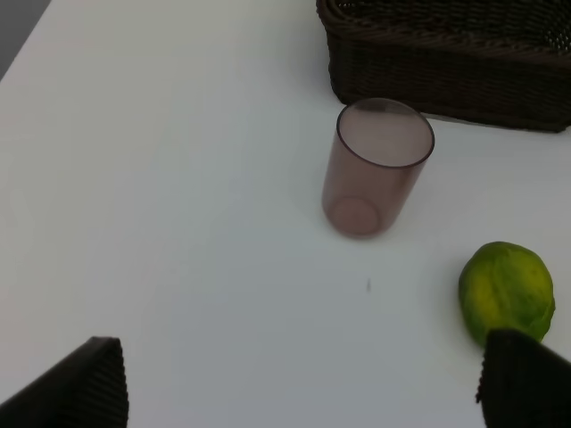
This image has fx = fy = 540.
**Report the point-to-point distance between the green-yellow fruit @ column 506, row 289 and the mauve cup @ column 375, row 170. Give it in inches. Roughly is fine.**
5 inches

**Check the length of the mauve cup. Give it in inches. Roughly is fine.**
4 inches

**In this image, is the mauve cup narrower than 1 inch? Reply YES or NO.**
NO

